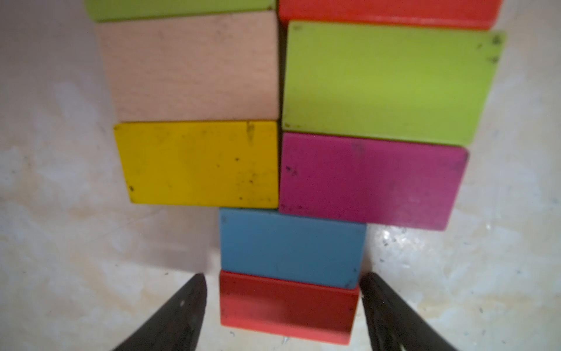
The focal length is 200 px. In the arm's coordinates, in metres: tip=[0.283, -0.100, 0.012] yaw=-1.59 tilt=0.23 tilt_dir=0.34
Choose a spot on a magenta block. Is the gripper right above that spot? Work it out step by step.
Magenta block: pixel (382, 182)
Spot straight below the gripper: (283, 285)
Offset right in the picture ≈ 0.035 m
Offset up in the picture ≈ 0.053 m
Picture right, in the arm's axes = (cos(yaw), sin(yaw)) = (cos(-1.59), sin(-1.59)) = (-0.019, -1.000)
Picture up, in the arm's axes = (-sin(yaw), cos(yaw)) = (1.000, -0.019)
Move = offset right × picture right + offset up × picture up = 0.035 × (-0.019, -1.000) + 0.053 × (1.000, -0.019) = (0.052, -0.036) m
Goal = tip + move = (0.283, -0.100) + (0.052, -0.036) = (0.335, -0.136) m
Length of the move = √(0.052² + (-0.036)²) = 0.063 m
Lined up (within 0.02 m)? 0.063 ≥ 0.02, so no
